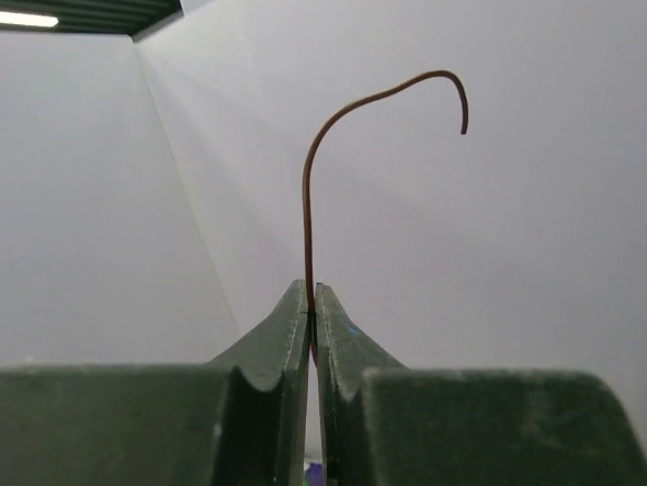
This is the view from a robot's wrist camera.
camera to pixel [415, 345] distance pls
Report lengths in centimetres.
The distance between the lens and pixel [415, 345] is 80.9 cm.
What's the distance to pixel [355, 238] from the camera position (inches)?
The depth of pixel [355, 238] is 30.5 in.
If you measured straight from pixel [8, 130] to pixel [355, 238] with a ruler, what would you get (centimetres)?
Pixel [8, 130] and pixel [355, 238] sit about 56.7 cm from each other.
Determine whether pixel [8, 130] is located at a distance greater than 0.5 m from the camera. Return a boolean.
true
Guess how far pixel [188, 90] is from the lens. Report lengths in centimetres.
The camera is separated from pixel [188, 90] by 80.0 cm.
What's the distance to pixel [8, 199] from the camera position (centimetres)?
In camera coordinates, pixel [8, 199] has a depth of 60.5 cm.
